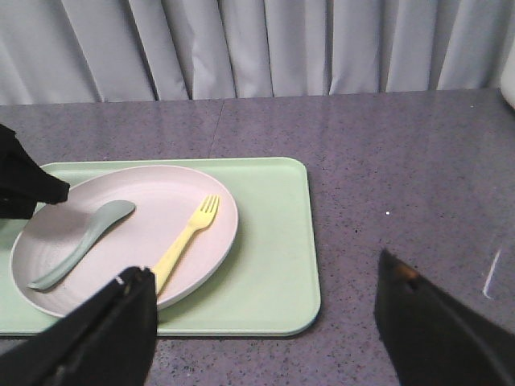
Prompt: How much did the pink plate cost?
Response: Can't tell from the photo

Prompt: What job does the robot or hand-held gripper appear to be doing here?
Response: Arranging or clearing tableware

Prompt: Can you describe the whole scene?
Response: A pale green board or tray lies on a dark speckled surface, with a pink plate on its left part. A yellow fork and a grey-green utensil rest on the plate. Dark gripper parts show at the left and bottom edges, and light grey panels stand behind.

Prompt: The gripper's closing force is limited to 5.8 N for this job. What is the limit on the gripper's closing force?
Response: 5.8 N

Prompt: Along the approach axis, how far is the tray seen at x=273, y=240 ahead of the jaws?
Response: approx. 276 millimetres

